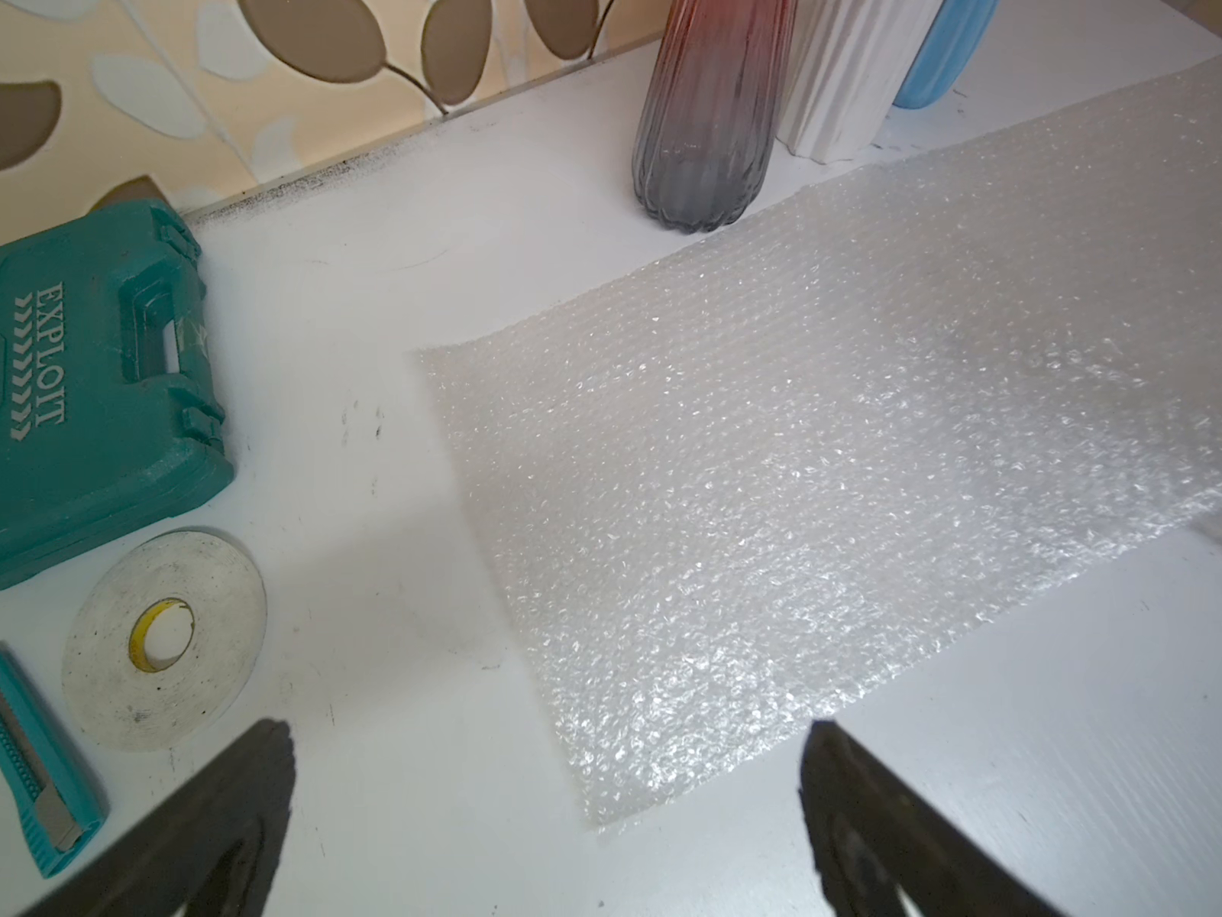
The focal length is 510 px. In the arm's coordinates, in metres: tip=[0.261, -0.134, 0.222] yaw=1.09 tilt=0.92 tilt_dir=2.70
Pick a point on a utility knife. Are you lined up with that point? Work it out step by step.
Utility knife: pixel (25, 763)
Where the gripper would land if it went straight down: (565, 729)
Gap right in the image: about -0.313 m
Gap up in the image: about -0.017 m
Image right, in the arm's axes = (cos(yaw), sin(yaw)) = (cos(1.09), sin(1.09)) = (0.462, 0.887)
Image up, in the arm's axes = (-sin(yaw), cos(yaw)) = (-0.887, 0.462)
Move = gap right * image right + gap up * image up = -0.313 * (0.462, 0.887) + (-0.017) * (-0.887, 0.462) = (-0.130, -0.285) m
Target = tip + move = (0.261, -0.134) + (-0.130, -0.285) = (0.131, -0.419) m
Distance to move = sqrt((-0.130)^2 + (-0.285)^2) = 0.313 m
Lined up (within 0.02 m)? 0.313 >= 0.02, so no
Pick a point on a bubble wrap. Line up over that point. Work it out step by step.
Bubble wrap: pixel (848, 444)
Where the gripper would land if it went straight down: (565, 729)
Gap right in the image: about 0.186 m
Gap up in the image: about 0.153 m
Image right, in the arm's axes = (cos(yaw), sin(yaw)) = (cos(1.09), sin(1.09)) = (0.462, 0.887)
Image up, in the arm's axes = (-sin(yaw), cos(yaw)) = (-0.887, 0.462)
Move = gap right * image right + gap up * image up = 0.186 * (0.462, 0.887) + 0.153 * (-0.887, 0.462) = (-0.050, 0.236) m
Target = tip + move = (0.261, -0.134) + (-0.050, 0.236) = (0.211, 0.102) m
Distance to move = sqrt((-0.050)^2 + 0.236^2) = 0.241 m
Already lined up (within 0.02 m)? 0.241 >= 0.02, so no
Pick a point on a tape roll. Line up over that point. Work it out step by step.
Tape roll: pixel (164, 640)
Where the gripper would land if it went straight down: (565, 729)
Gap right in the image: about -0.249 m
Gap up in the image: about 0.047 m
Image right, in the arm's axes = (cos(yaw), sin(yaw)) = (cos(1.09), sin(1.09)) = (0.462, 0.887)
Image up, in the arm's axes = (-sin(yaw), cos(yaw)) = (-0.887, 0.462)
Move = gap right * image right + gap up * image up = -0.249 * (0.462, 0.887) + 0.047 * (-0.887, 0.462) = (-0.157, -0.199) m
Target = tip + move = (0.261, -0.134) + (-0.157, -0.199) = (0.104, -0.333) m
Distance to move = sqrt((-0.157)^2 + (-0.199)^2) = 0.253 m
Already lined up (within 0.02 m)? 0.253 >= 0.02, so no
